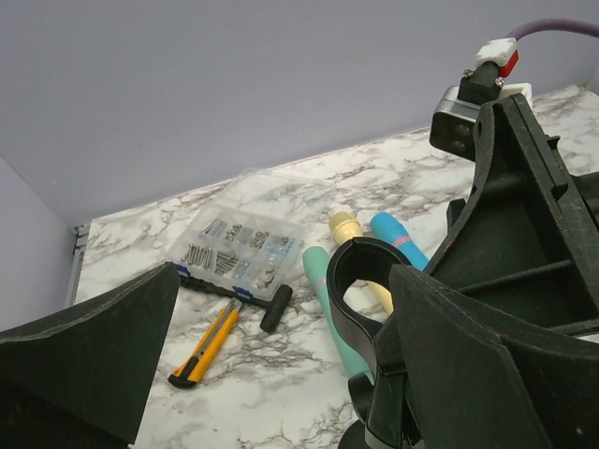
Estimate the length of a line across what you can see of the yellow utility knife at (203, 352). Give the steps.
Actual size ~ 13.7 cm
Opposite edges: (177, 387), (241, 306)
Size in pixels = sqrt((241 - 177)**2 + (387 - 306)**2) = 103 px
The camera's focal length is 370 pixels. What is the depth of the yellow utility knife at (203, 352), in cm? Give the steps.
Distance from the camera = focal length * actual size / size in pixels = 370 * 13.7 / 103 = 49.2 cm
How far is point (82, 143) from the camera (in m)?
0.639
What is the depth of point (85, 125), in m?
0.619
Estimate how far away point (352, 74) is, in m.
0.677
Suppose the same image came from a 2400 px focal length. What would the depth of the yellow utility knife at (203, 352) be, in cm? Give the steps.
Distance from the camera = focal length * actual size / size in pixels = 2400 * 13.7 / 103 = 319.2 cm
